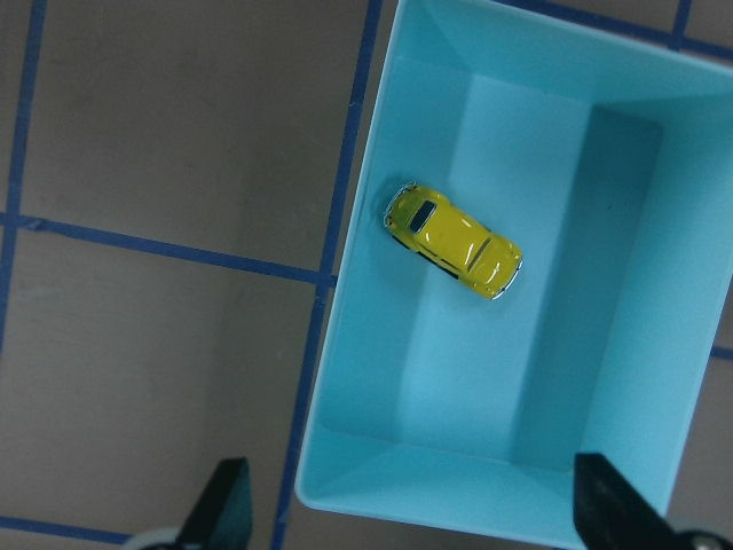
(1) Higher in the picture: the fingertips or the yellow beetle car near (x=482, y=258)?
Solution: The yellow beetle car near (x=482, y=258).
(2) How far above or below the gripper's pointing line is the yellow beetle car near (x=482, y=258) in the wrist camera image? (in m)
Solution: 0.045 meters up.
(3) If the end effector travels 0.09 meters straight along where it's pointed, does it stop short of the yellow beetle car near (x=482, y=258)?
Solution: Yes.
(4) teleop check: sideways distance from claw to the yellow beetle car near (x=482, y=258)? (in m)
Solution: 0.070 meters right.
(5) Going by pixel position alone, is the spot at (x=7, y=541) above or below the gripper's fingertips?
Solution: Below.
